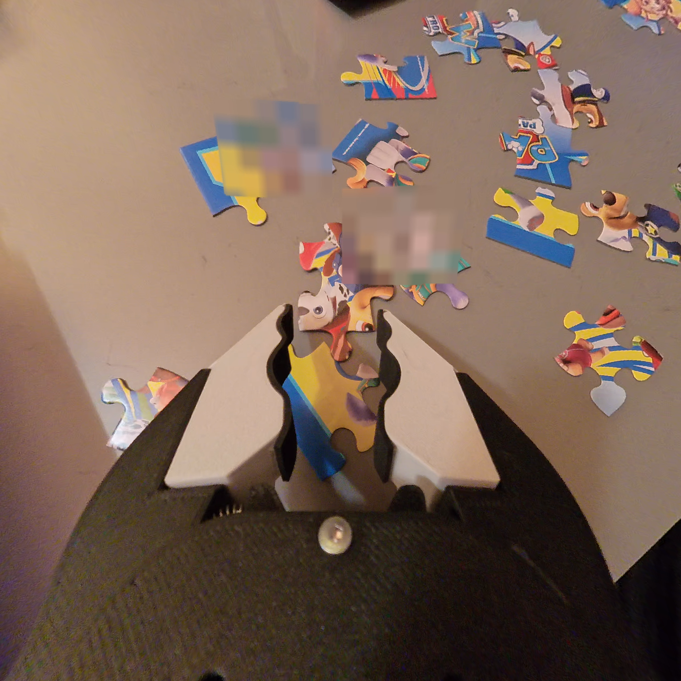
The camera is separated from the spot at 638,309 by 0.186m.
A string stretched from the spot at 297,317 to the spot at 628,198 would measure 0.257m.
Along the camera's viewing axis, the spot at 628,198 is 0.209m out.
From the look of it, the spot at 297,317 is 0.168m from the camera.
In camera coordinates, the spot at 363,496 has a depth of 0.146m.
The spot at 15,354 sits 0.150m from the camera.
The depth of the spot at 205,490 is 0.061m.
From the look of it, the spot at 99,365 is 0.152m from the camera.
